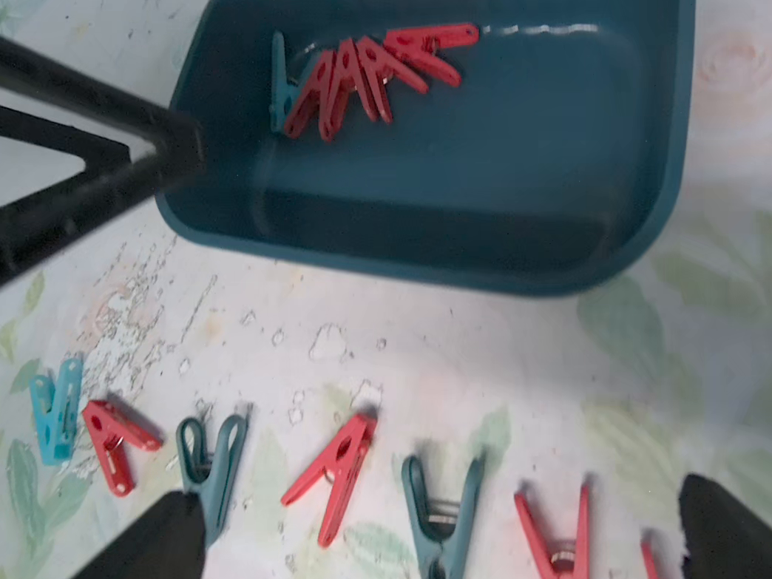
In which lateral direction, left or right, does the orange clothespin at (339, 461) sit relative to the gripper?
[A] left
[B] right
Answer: [A]
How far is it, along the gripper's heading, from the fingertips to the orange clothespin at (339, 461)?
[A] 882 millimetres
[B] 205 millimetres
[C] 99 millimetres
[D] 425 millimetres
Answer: [C]
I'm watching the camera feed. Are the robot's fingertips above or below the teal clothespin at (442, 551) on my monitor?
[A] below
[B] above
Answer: [B]
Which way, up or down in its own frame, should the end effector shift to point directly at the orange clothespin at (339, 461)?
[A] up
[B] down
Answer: [B]
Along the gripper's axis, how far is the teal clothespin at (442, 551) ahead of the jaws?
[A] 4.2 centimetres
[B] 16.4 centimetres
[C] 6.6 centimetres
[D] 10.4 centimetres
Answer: [C]
